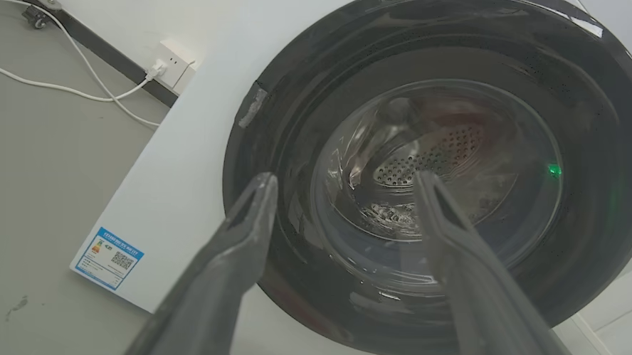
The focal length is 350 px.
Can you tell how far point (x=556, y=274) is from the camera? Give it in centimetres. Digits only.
42.2
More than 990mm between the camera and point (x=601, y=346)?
yes
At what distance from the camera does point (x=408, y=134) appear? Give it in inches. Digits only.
17.0
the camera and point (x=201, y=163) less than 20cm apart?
no
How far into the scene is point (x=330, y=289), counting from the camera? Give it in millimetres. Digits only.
498
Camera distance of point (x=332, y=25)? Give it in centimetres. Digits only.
31.6
